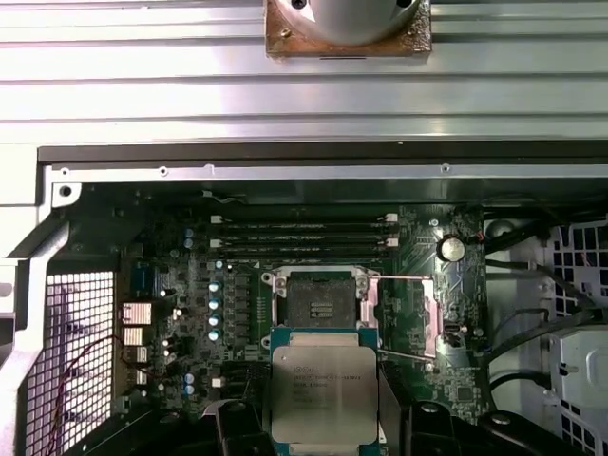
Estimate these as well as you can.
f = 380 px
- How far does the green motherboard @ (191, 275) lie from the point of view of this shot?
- 33.0 cm.
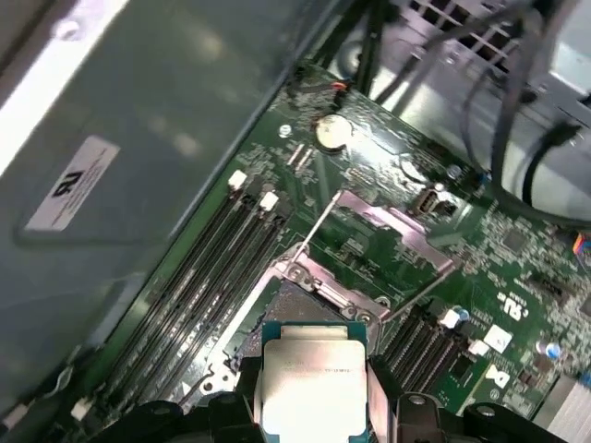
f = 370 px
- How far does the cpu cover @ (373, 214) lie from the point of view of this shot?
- 21.1 cm.
